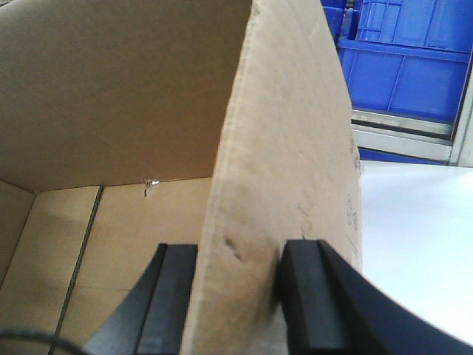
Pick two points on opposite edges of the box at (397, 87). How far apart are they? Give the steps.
Actual size ≈ 14.6 cm
Edges: (394, 112), (404, 46)
Size in pixels = √((404 - 394)² + (112 - 46)²) = 67 px
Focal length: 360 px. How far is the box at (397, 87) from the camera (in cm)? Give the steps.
Depth = focal length · actual size / size in pixels = 360 · 14.6 / 67 = 78.4 cm
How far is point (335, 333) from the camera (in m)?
0.071
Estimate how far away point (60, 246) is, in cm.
41.0
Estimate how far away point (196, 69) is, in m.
0.221
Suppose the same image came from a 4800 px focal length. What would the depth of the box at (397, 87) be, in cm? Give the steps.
Depth = focal length · actual size / size in pixels = 4800 · 14.6 / 67 = 1046.0 cm
